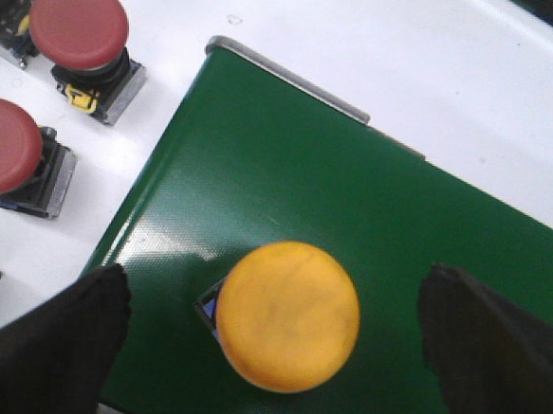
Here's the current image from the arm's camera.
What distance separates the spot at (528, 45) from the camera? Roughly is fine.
32 centimetres

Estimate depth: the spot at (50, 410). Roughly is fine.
8 centimetres

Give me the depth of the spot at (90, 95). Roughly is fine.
22 centimetres

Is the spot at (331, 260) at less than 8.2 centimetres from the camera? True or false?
false

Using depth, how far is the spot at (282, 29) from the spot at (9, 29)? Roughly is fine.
15 centimetres

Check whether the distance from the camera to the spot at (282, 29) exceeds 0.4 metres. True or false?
false

